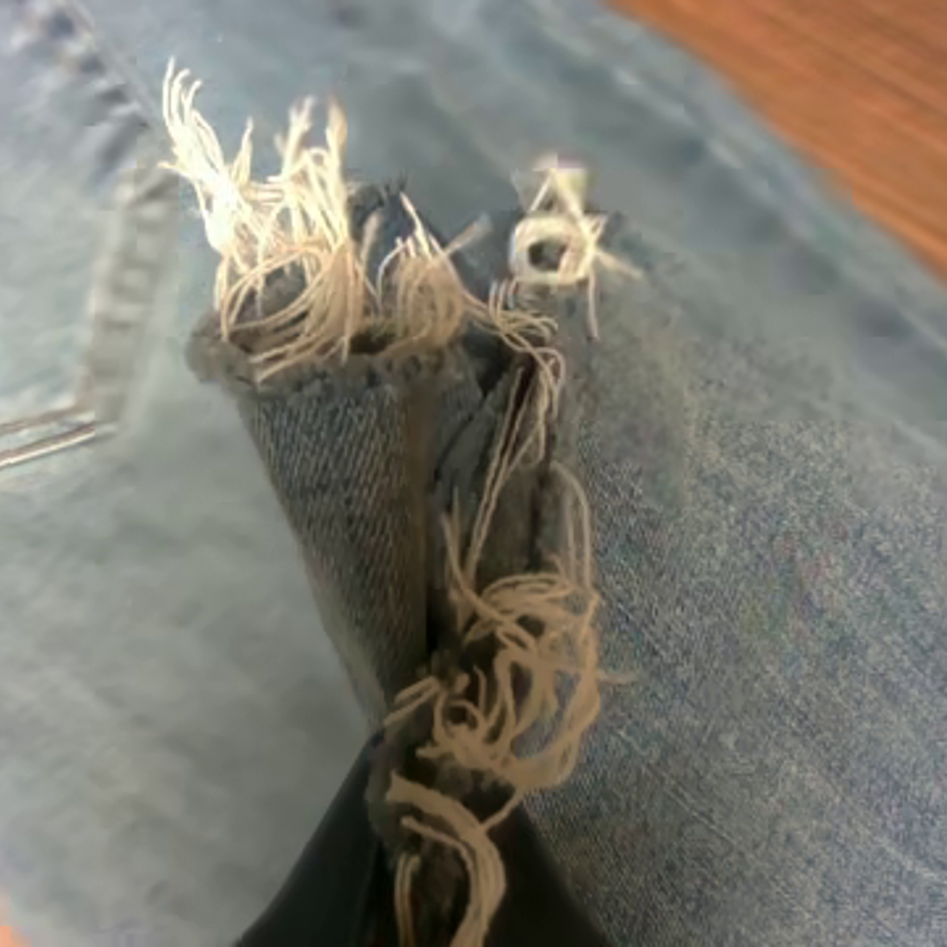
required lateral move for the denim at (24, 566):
left
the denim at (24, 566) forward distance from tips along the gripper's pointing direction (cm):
9.1
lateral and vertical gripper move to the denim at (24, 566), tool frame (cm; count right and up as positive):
[-8.9, -2.7]
